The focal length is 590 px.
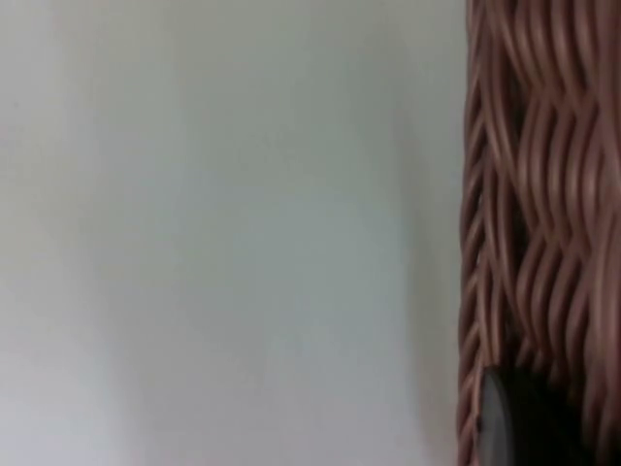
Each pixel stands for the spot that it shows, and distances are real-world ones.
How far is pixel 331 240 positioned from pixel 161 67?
0.282 feet

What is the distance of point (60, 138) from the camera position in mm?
193

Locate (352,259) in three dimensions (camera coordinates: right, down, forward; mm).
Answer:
(15, 6, 232)

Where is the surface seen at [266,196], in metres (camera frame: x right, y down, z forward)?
(-0.017, -0.017, 0.217)

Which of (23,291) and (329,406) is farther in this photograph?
(329,406)

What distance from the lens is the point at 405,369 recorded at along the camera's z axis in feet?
0.801

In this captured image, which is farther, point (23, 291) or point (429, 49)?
point (429, 49)

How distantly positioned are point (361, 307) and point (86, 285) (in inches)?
3.98

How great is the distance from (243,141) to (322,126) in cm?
3.1

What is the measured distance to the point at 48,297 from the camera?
198mm

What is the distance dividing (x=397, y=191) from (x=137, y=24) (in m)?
0.112

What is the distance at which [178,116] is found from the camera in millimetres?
204

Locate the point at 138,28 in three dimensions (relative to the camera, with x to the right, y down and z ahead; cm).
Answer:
(-5.8, -7.0, 19.7)

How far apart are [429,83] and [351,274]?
81 mm

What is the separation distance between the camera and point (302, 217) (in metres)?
0.223

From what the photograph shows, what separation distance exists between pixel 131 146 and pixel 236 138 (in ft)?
0.117

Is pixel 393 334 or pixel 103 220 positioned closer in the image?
pixel 103 220

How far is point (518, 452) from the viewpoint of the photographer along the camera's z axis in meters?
0.111

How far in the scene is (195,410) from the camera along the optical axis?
0.711ft

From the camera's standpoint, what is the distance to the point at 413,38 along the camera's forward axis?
23.0 centimetres

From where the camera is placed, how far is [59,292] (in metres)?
0.198
